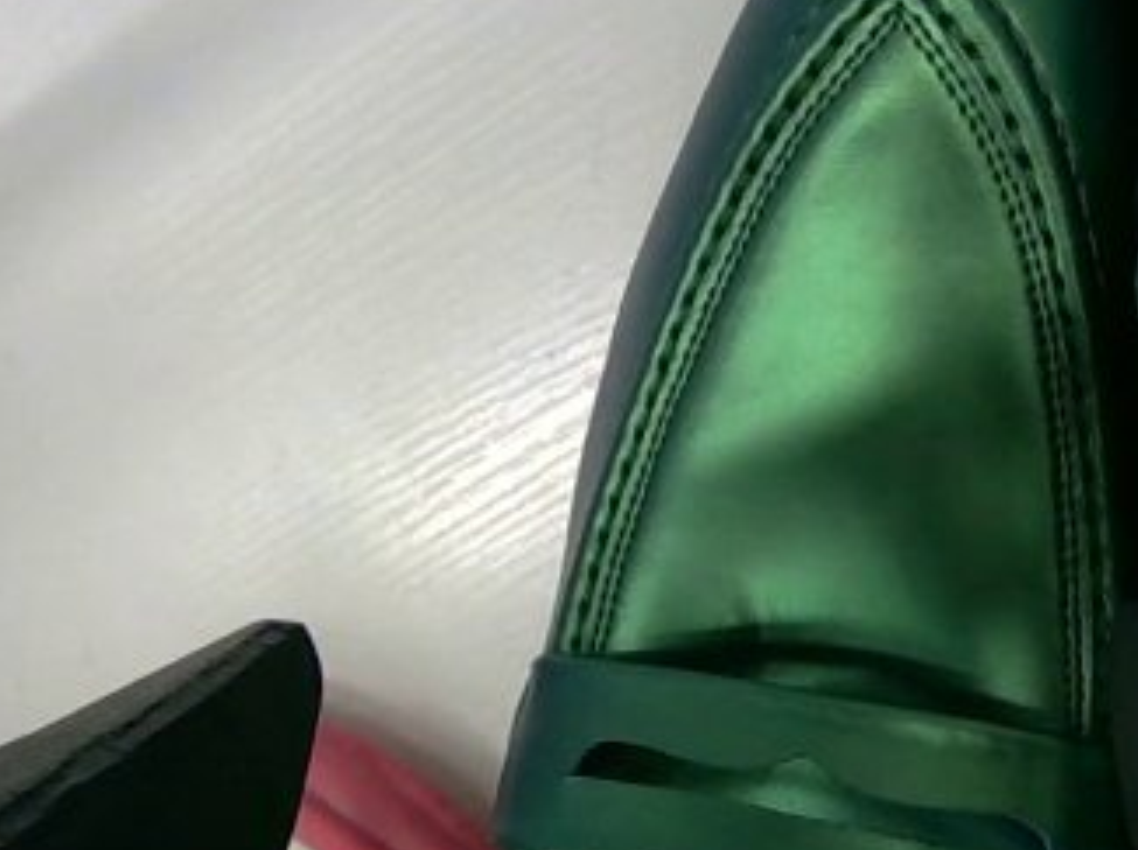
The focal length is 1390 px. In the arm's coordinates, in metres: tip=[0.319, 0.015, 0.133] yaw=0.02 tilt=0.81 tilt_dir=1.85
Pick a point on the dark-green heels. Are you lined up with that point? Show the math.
Dark-green heels: at (838, 421)
Going straight down, the gripper lands at: (819, 562)
Offset right in the image ≈ 0.003 m
Offset up in the image ≈ 0.020 m
Image right, in the arm's axes = (cos(yaw), sin(yaw)) = (cos(0.02), sin(0.02)) = (1.000, 0.020)
Image up, in the arm's axes = (-sin(yaw), cos(yaw)) = (-0.020, 1.000)
Move = offset right × image right + offset up × image up = 0.003 × (1.000, 0.020) + 0.020 × (-0.020, 1.000) = (0.003, 0.020) m
New position = tip + move = (0.319, 0.015) + (0.003, 0.020) = (0.322, 0.035) m
Distance to move = √(0.003² + 0.020²) = 0.02022 m
Lined up (within 0.02 m)? 0.02022 ≥ 0.02, so no
